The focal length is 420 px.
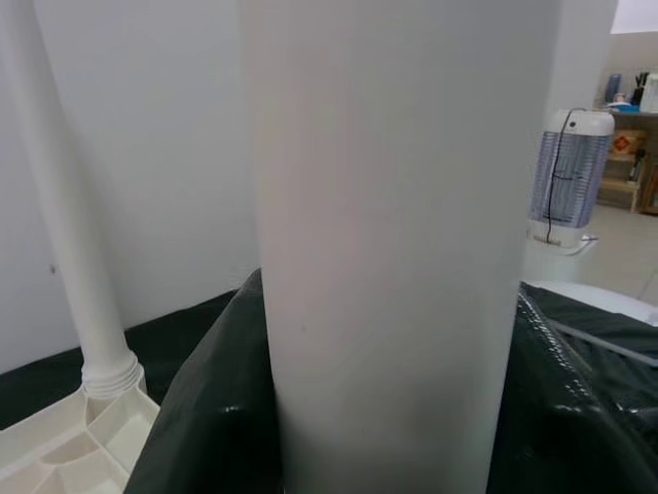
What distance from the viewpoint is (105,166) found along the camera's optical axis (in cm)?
48.8

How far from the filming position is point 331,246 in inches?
2.16

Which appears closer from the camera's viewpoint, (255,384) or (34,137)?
(255,384)

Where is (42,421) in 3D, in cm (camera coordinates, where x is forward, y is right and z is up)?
(38.6, -27.5, -16.6)

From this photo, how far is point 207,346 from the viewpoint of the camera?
0.209 ft

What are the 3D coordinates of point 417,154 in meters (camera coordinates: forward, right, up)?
(0.056, 0.011, 0.012)

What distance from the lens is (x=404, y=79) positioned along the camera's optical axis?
0.175 ft

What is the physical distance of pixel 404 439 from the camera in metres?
0.058

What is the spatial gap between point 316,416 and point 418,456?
0.051ft

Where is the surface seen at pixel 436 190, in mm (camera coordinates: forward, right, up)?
(57, 13, 7)

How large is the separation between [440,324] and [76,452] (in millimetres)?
436

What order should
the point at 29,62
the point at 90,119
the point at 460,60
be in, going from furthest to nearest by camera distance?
the point at 90,119, the point at 29,62, the point at 460,60

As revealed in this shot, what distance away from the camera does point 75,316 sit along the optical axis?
40.7 cm

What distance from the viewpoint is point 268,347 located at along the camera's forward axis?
0.206 feet

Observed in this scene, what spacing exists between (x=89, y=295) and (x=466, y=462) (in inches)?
16.85

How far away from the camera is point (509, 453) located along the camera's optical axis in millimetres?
58

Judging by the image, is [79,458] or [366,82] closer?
[366,82]

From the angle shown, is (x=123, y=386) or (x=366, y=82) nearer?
(x=366, y=82)

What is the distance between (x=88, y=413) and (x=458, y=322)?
465 mm

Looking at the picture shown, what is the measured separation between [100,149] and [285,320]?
0.515 metres

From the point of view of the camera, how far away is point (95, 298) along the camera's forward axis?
0.404 metres

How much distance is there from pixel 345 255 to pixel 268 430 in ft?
0.087

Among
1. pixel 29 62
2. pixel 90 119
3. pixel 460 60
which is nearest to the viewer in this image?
pixel 460 60
